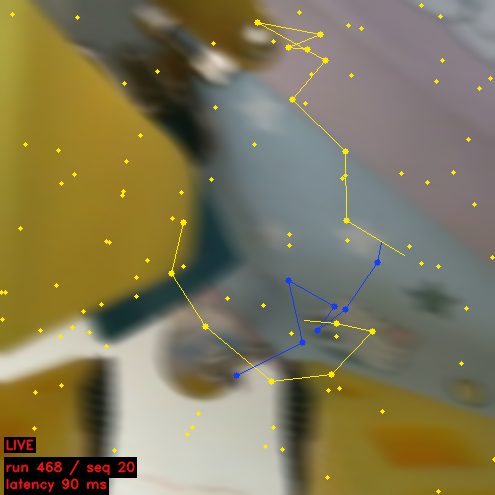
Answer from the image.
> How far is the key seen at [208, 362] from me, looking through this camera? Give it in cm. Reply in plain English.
It's about 10.7 centimetres away.
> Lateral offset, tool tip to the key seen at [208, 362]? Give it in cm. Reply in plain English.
0.2 centimetres to the right, more or less.
